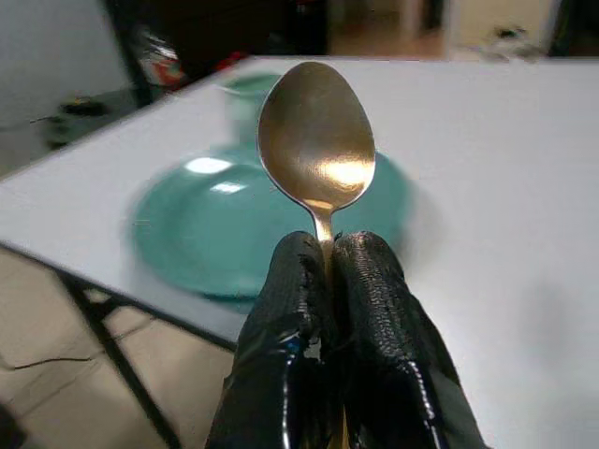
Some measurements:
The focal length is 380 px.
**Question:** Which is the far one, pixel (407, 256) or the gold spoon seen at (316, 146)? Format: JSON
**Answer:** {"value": "pixel (407, 256)"}

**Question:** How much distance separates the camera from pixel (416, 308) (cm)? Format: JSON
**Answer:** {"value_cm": 7}

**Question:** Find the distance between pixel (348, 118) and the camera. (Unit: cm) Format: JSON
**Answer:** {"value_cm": 14}

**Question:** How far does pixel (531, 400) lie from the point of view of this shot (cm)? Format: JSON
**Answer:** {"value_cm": 19}

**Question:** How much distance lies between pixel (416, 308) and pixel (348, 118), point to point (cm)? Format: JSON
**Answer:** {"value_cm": 9}

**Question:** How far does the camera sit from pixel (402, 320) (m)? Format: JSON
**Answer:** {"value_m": 0.06}

